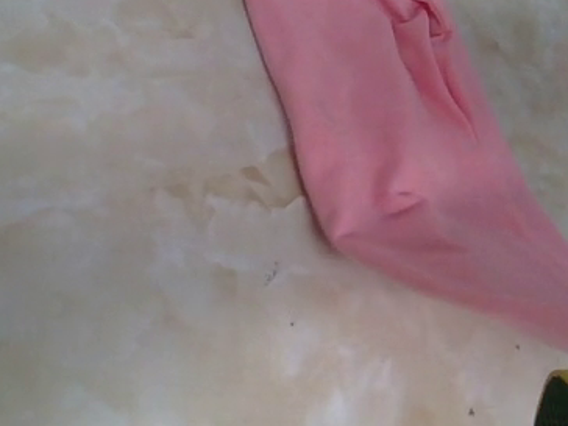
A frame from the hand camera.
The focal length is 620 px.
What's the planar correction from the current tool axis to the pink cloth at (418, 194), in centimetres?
8.7 right, 6.2 down
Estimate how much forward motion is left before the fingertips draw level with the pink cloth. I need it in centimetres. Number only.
18.2
